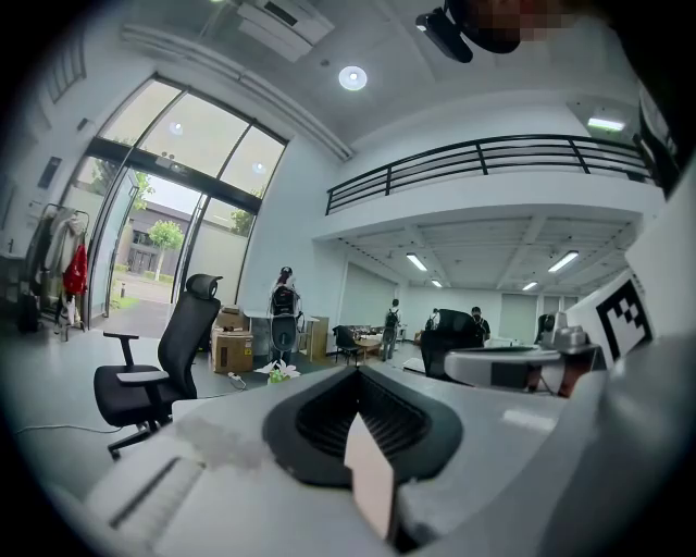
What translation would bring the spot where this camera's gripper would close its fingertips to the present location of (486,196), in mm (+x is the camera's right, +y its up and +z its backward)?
(1483, 1024, -1287)

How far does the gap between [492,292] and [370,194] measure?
464.5 cm

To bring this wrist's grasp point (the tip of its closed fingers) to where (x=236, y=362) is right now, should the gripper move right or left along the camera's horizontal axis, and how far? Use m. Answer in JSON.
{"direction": "left", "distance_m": 1.435}

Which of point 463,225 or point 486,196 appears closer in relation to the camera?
point 486,196

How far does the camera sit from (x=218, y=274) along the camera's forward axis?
225.6 centimetres

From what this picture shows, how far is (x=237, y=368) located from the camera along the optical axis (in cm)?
165.2

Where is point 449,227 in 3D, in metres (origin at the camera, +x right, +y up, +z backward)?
(1.579, 0.905, -2.371)

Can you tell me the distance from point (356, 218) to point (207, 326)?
7.979 ft

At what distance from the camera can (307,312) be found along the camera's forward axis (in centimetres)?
323.4

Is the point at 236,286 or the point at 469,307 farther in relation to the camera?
the point at 469,307

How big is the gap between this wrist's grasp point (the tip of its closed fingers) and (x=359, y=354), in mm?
4002

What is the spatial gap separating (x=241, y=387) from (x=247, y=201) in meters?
2.86

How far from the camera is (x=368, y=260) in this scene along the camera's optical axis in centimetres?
460.9

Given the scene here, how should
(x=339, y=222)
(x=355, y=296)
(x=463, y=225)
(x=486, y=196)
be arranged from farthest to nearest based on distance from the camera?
1. (x=355, y=296)
2. (x=339, y=222)
3. (x=463, y=225)
4. (x=486, y=196)

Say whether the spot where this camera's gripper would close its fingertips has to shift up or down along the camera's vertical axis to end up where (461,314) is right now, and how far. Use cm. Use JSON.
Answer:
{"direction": "down", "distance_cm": 15.6}

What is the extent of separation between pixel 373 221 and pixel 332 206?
1496 millimetres

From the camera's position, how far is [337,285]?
383.4 cm

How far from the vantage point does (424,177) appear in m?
2.08

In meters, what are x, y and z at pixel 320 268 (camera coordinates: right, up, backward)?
(-0.691, 0.324, -3.448)

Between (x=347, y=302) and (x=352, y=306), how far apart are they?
0.23m

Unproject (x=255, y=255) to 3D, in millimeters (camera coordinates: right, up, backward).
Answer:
(-1645, 477, -2507)

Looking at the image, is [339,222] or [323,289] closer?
[339,222]

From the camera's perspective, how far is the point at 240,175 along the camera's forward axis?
2.31m

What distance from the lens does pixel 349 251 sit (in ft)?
13.36

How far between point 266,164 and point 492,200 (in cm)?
376.9

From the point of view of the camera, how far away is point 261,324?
225.7 centimetres

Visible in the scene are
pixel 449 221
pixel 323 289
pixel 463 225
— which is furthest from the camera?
pixel 323 289
